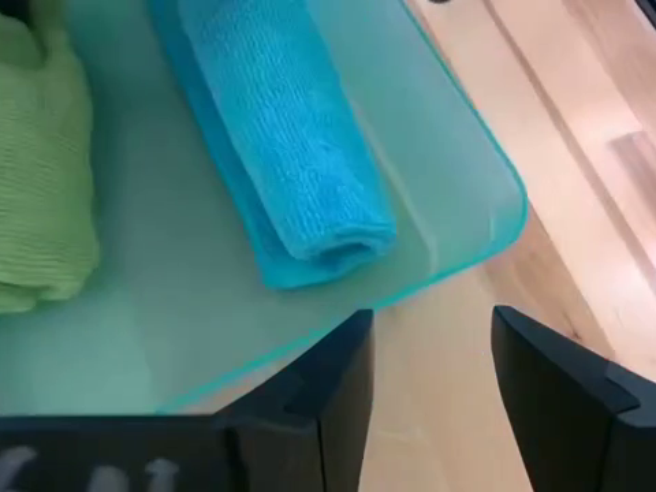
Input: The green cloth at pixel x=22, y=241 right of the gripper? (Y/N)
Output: N.
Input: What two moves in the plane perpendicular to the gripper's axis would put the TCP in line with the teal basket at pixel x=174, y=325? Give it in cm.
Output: left by 9.5 / down by 3.2
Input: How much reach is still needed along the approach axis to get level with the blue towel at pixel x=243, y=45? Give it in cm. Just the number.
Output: 8.8
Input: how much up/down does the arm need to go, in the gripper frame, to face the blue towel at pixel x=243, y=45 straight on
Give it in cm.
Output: up by 7.2
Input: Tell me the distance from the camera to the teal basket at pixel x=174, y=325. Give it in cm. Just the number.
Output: 17.3
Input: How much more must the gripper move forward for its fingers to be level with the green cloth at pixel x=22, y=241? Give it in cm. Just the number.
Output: 2.9
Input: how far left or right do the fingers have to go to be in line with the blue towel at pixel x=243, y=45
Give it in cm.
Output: left by 6.6
